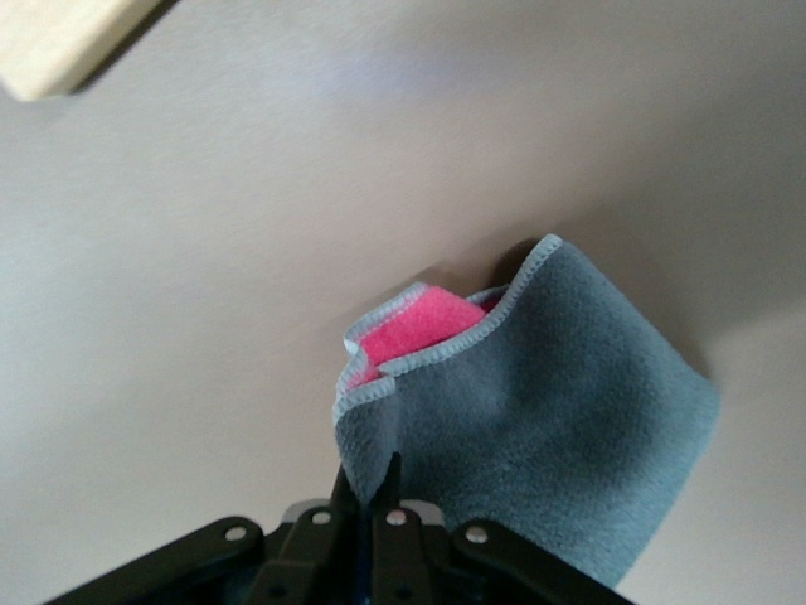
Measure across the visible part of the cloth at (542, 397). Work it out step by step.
Physical size ≈ 13.5 cm
Endpoints: (348, 332), (702, 451)
Apparent size = √((702 − 348)² + (451 − 332)²) = 373 px
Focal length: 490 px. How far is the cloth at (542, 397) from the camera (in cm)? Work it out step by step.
Depth = focal length × physical size / apparent size = 490 × 13.5 / 373 = 17.7 cm
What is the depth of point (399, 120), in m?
0.16
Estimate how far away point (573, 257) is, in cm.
17.3
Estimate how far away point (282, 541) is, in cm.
11.4
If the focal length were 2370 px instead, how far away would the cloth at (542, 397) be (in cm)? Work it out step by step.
Depth = focal length × physical size / apparent size = 2370 × 13.5 / 373 = 85.8 cm
